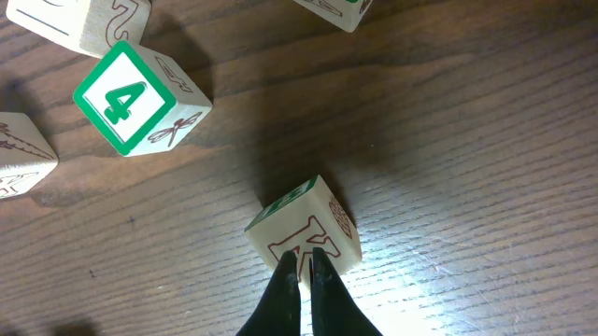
Is the gap between the camera and the surface at x=289, y=161 smaller than 7.8 centimetres?

Nope.

depth of the surface at x=306, y=119
(in cm) Digits only.

12.7

camera to the surface at x=463, y=149 distance pls
(in cm) Digits only.

11.9

what is distance of the surface at x=264, y=17 to the camera
(in cm) Digits only.

12.4

Please verify whether the lens is less than 30 centimetres from the surface at x=49, y=108.

Yep.

